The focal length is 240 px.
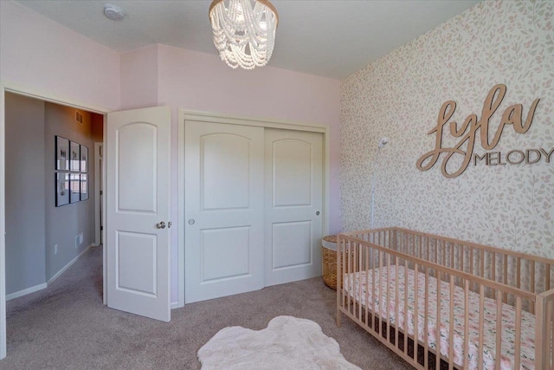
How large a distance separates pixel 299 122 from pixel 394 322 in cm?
217

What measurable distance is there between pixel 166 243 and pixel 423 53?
2789 mm

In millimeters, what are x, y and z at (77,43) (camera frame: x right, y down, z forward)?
(-1734, -1226, 2080)

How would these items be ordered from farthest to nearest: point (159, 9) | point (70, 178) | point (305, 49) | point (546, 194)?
1. point (70, 178)
2. point (305, 49)
3. point (159, 9)
4. point (546, 194)

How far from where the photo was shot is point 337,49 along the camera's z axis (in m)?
2.37

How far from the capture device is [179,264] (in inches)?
92.7

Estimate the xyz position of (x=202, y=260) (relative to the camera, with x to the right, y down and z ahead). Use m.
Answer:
(-0.76, 0.78, 2.47)

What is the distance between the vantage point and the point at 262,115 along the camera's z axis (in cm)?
268

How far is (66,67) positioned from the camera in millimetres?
1994

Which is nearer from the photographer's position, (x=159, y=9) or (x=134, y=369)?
(x=134, y=369)

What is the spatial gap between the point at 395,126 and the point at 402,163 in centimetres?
38

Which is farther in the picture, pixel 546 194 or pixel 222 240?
pixel 222 240

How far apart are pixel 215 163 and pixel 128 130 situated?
833 millimetres

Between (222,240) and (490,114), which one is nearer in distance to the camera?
(490,114)

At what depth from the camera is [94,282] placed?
2822mm

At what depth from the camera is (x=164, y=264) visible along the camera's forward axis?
208cm

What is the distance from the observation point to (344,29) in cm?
204

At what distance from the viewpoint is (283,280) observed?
2.88 metres

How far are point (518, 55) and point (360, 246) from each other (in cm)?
160

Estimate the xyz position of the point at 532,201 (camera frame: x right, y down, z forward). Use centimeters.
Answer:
(157, 10, 147)

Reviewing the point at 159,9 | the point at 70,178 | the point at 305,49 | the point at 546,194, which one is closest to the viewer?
the point at 546,194

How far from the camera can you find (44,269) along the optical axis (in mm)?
2664

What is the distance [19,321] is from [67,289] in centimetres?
59
